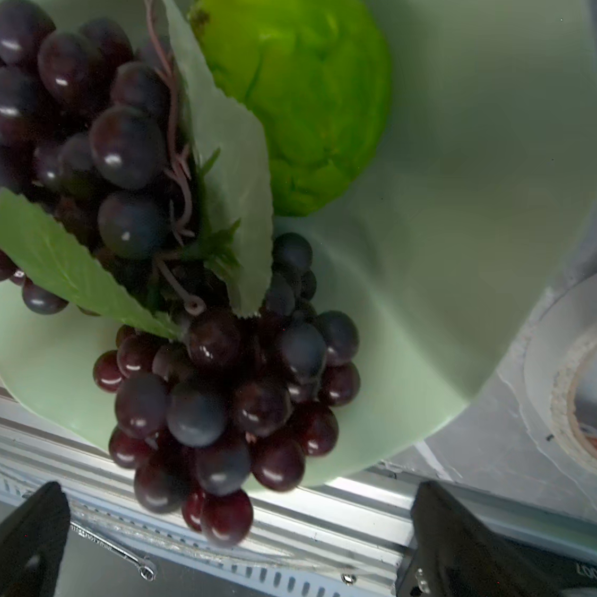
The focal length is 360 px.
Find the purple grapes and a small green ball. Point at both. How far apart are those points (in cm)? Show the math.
Purple grapes: at (199, 395), depth ≈ 10.0 cm
Small green ball: at (304, 93), depth ≈ 9.2 cm
Difference in the image plane ≈ 8.0 cm
Depth difference = 10.0 - 9.2 = 0.8 cm
Straight-line distance = sqrt(difference in the image plane^2 + depth difference^2) = sqrt(8.0^2 + 0.8^2) = 8.0 cm
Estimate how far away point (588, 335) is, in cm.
13.5
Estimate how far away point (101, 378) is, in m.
0.15
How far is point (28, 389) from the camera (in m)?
0.16
